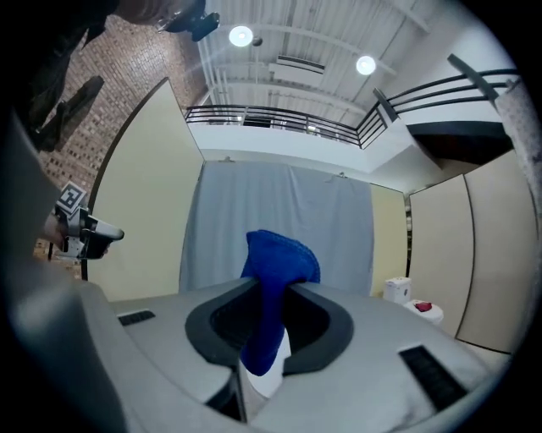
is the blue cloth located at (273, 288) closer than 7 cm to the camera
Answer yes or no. no
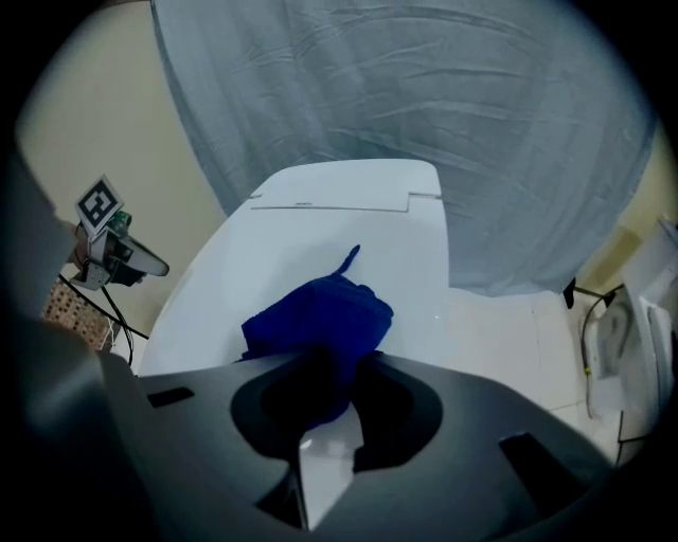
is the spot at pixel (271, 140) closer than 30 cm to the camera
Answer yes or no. no
